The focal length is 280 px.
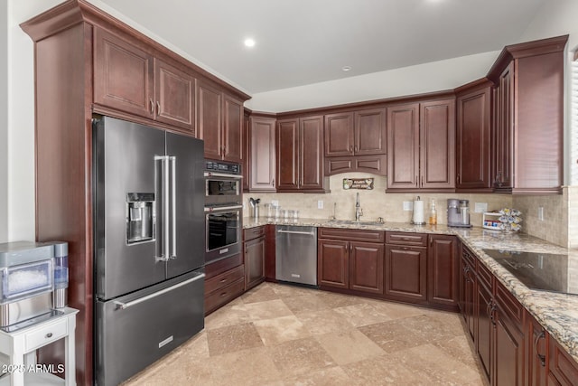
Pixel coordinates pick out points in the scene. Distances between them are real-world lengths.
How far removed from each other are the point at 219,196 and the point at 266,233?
1162 mm

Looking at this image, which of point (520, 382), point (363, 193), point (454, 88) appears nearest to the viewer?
point (520, 382)

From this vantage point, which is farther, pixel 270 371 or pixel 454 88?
pixel 454 88

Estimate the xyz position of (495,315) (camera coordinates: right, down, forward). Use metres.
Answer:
(1.18, 0.69, 1.60)

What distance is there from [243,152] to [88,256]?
2160 mm

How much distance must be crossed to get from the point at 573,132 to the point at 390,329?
7.05ft

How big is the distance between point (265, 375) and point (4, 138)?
100 inches

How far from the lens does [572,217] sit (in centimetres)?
198

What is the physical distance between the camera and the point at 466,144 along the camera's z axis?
10.2 feet

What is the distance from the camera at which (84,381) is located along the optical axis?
71.4 inches

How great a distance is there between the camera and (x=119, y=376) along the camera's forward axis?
6.18ft

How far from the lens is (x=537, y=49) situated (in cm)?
211

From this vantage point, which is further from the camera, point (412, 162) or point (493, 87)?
point (412, 162)

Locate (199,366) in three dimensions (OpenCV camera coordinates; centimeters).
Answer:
(-69, 133, 214)

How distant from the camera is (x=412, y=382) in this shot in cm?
196

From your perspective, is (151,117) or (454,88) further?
(454,88)

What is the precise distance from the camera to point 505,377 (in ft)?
4.65

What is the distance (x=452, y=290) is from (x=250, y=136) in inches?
125

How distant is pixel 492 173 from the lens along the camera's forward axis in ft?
9.16

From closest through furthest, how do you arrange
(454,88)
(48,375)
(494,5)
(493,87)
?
1. (48,375)
2. (494,5)
3. (493,87)
4. (454,88)

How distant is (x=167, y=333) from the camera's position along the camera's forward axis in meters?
2.23

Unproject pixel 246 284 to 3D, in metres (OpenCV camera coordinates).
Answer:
(-0.55, 1.16, 3.57)

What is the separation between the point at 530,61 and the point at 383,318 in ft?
8.50
